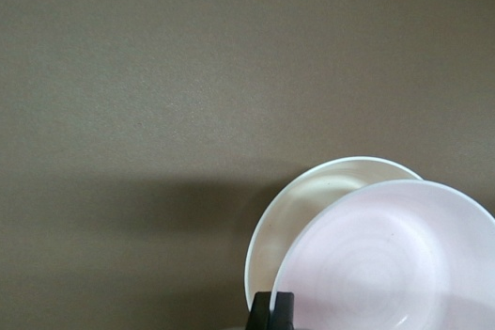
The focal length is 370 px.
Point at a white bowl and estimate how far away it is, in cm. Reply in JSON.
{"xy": [327, 181], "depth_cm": 23.4}
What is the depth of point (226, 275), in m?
0.220
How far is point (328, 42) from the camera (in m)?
0.228
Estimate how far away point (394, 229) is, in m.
0.191
